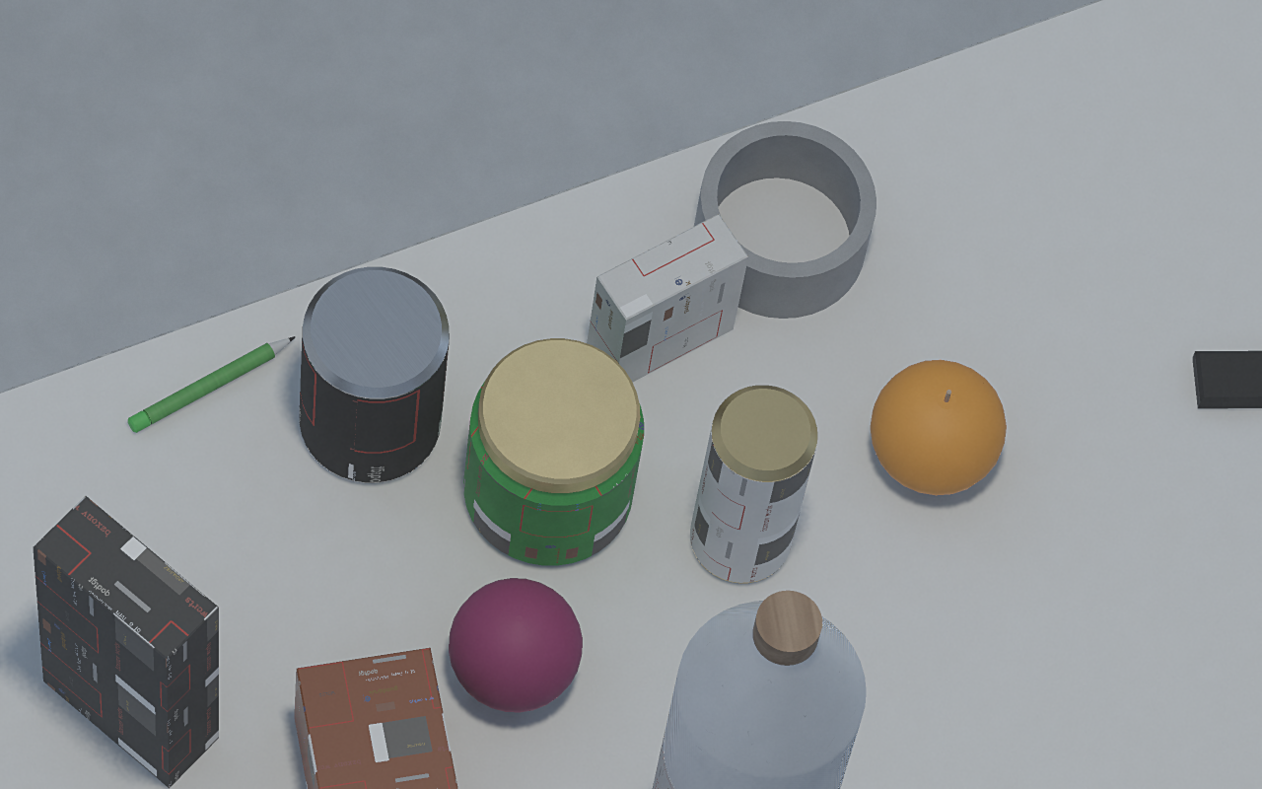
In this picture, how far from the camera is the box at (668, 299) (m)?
About 2.58 m.
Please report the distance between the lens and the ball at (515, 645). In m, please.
Depth: 2.51 m.
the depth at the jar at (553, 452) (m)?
About 2.51 m.
